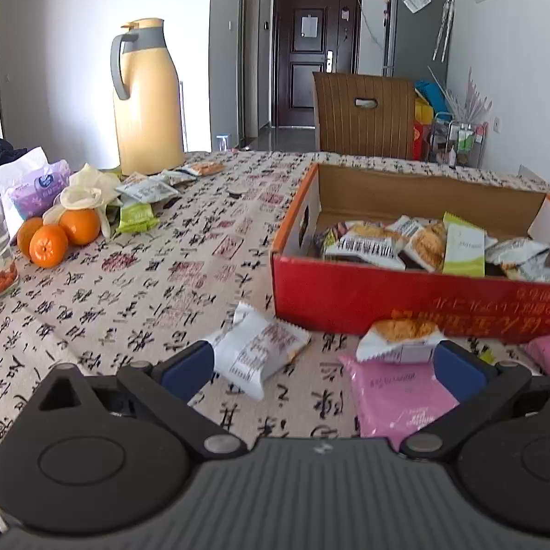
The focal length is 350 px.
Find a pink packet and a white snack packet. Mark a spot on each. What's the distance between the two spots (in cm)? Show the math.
Pink packet: at (391, 389), depth ≈ 20.1 cm
White snack packet: at (262, 349), depth ≈ 21.9 cm
Gap across the image ≈ 8.5 cm
Depth gap = 21.9 − 20.1 = 1.8 cm
Distance = √(gap across the image² + depth gap²) = √(8.5² + 1.8²) = 8.7 cm
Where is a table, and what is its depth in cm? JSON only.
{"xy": [156, 273], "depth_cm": 32.5}
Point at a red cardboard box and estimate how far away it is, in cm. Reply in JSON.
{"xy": [447, 301], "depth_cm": 23.5}
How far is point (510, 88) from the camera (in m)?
1.532
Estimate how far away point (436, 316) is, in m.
0.244
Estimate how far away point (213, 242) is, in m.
0.380
